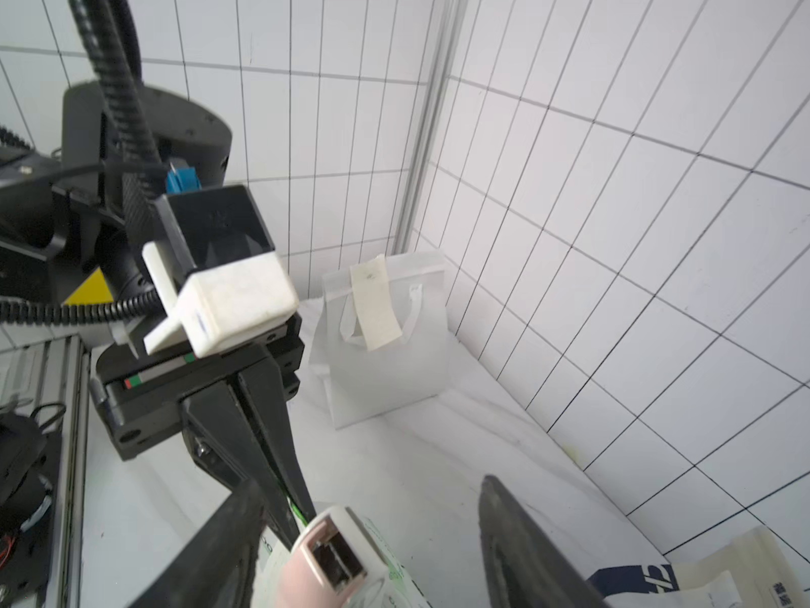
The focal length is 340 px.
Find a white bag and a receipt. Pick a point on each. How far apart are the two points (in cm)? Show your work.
White bag: at (383, 368), depth ≈ 57.7 cm
Receipt: at (374, 302), depth ≈ 54.4 cm
Difference across the image ≈ 10.4 cm
Depth difference = 57.7 - 54.4 = 3.3 cm
Total distance = sqrt(difference across the image^2 + depth difference^2) = sqrt(10.4^2 + 3.3^2) = 10.9 cm
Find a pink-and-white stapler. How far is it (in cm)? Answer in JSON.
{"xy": [331, 563], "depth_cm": 12.3}
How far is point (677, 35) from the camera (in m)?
0.40
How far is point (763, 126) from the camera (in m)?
0.36
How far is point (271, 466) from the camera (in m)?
0.17
